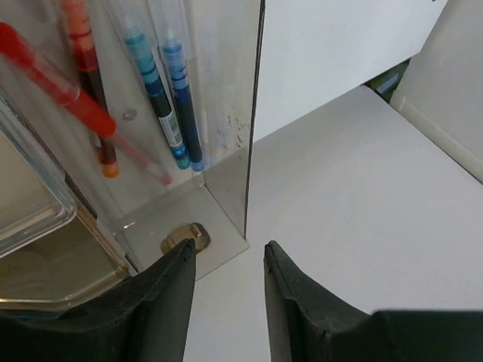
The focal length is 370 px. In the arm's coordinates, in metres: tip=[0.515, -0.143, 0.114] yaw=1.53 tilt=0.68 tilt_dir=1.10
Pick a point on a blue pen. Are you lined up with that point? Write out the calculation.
Blue pen: at (173, 20)
Where the gripper would land if lowered vertically: (121, 98)
Offset right in the picture: about 0.034 m
Offset up in the picture: about 0.031 m
Picture right, in the arm's axes = (cos(yaw), sin(yaw)) = (cos(1.53), sin(1.53)) = (0.041, 0.999)
Picture up, in the arm's axes = (-sin(yaw), cos(yaw)) = (-0.999, 0.041)
Move = offset right * picture right + offset up * picture up = 0.034 * (0.041, 0.999) + 0.031 * (-0.999, 0.041) = (-0.030, 0.035) m
New position = tip + move = (0.515, -0.143) + (-0.030, 0.035) = (0.485, -0.108) m
Distance to move = sqrt((-0.030)^2 + 0.035^2) = 0.046 m
Lined up (within 0.02 m)? 0.046 >= 0.02, so no
